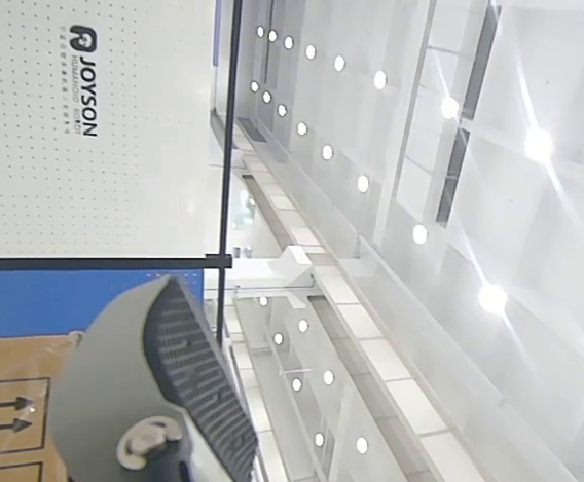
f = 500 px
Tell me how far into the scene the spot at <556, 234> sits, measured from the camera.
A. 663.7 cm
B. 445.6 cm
B.
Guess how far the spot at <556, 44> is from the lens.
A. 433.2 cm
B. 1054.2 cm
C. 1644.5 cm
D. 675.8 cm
A.
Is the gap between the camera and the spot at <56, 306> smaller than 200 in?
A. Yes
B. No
A.
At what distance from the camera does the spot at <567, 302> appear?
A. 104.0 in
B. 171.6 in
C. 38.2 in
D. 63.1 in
B.
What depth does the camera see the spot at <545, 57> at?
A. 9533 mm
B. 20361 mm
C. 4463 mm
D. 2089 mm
C.
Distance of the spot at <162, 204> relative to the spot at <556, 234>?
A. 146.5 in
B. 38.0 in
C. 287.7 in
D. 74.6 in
A.
